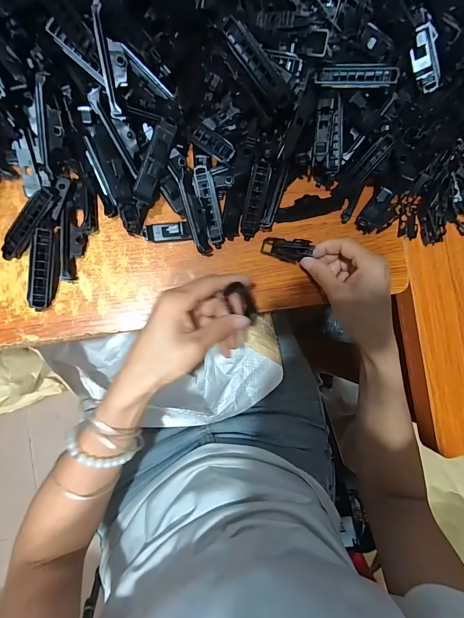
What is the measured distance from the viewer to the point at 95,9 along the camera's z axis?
23.8 cm

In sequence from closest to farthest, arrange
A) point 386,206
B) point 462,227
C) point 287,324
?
point 386,206
point 462,227
point 287,324

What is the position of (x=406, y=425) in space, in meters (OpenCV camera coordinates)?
(0.183, 0.122, 0.317)

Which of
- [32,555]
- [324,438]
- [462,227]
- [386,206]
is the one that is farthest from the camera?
[324,438]

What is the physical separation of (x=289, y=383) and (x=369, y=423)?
12.7 centimetres

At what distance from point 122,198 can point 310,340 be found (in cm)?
58.2

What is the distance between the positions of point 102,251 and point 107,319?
7.0 centimetres

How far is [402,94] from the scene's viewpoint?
0.306m

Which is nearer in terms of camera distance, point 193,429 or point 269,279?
point 269,279

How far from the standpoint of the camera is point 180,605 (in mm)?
198

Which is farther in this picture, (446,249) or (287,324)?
(287,324)

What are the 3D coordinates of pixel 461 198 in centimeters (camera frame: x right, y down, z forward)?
(26.6, -12.8, 34.5)

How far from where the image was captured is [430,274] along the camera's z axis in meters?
0.361

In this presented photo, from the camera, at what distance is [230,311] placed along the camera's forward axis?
28.6cm

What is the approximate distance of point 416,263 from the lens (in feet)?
1.181

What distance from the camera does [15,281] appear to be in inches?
12.19

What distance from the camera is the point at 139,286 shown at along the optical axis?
32.2cm

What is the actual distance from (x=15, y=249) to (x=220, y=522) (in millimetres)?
318

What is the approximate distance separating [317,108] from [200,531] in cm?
40.1

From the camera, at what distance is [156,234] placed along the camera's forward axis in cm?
31.8

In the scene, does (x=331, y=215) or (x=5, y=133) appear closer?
(x=5, y=133)

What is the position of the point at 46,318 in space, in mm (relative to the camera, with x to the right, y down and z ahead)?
(-183, 10, 311)

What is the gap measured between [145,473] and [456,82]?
1.876 ft
